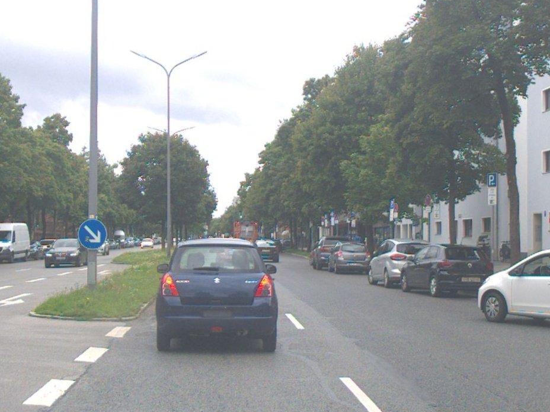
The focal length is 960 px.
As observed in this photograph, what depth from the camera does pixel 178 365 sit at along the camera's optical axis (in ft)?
38.7

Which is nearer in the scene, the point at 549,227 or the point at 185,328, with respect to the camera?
the point at 185,328

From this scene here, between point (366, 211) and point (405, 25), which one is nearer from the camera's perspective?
point (405, 25)

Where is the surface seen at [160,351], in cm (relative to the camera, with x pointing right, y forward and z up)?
(-152, 1266, -185)

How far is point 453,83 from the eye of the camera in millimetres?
27082

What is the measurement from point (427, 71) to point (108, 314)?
13.6 metres

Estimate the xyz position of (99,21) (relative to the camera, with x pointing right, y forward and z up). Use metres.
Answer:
(-3.61, 19.62, 3.62)

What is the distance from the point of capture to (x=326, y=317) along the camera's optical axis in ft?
62.0

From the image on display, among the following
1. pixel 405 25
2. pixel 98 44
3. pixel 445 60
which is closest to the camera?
pixel 98 44

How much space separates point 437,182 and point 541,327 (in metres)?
17.1

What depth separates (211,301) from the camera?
40.9 feet

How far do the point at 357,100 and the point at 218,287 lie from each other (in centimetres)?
4054

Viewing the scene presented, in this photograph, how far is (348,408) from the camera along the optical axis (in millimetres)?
8774

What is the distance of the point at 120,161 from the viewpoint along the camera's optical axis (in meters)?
73.1

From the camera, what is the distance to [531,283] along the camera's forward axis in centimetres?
1834

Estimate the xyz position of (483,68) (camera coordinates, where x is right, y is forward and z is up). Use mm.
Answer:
(5887, 27266, 3679)

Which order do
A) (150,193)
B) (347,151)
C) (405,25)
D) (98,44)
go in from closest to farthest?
(98,44) → (405,25) → (347,151) → (150,193)

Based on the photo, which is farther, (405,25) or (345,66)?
(345,66)

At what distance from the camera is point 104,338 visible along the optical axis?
14.2 meters

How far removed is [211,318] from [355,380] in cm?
270

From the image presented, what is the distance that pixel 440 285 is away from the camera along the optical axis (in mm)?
26777

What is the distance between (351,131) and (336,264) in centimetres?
959

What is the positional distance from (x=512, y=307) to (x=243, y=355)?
25.9ft
